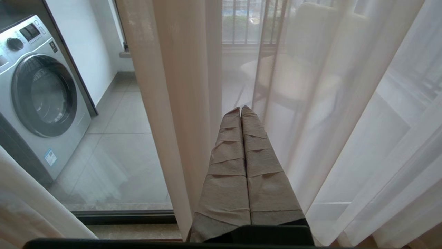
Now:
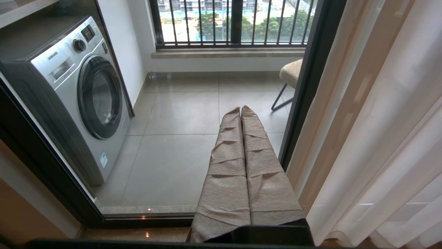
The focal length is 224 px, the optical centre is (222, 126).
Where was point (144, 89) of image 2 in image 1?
[112, 88]
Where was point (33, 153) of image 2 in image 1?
out of view
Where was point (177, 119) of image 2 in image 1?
[138, 119]
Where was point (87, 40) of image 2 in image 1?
[28, 39]
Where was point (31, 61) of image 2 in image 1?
out of view
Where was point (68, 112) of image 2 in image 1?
[0, 110]
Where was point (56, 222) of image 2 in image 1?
out of view
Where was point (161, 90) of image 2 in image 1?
[128, 89]
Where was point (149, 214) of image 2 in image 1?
[92, 213]
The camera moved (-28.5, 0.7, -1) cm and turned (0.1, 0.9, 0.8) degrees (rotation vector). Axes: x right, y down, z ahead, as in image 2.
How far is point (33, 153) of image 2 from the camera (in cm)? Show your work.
Match in image 1: out of view, so can't triangulate
Depth: about 68.5 cm
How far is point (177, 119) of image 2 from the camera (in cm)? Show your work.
Match in image 1: (138, 119)
Lens distortion: small
Without the rotation = (138, 119) rotated by (-0.1, -0.9, -0.8) degrees = (134, 121)
Parallax in x = 134 - 177 = -43 px
Pixels from centre = 134 - 222 = -88 px
Depth = (focal length * move right - pixels from centre * move ahead) / parallax = (224 * (-28.5) - (-88) * (-1)) / (-43) = (-6384 - 88) / (-43) = -6472 / (-43) = 150.5 cm
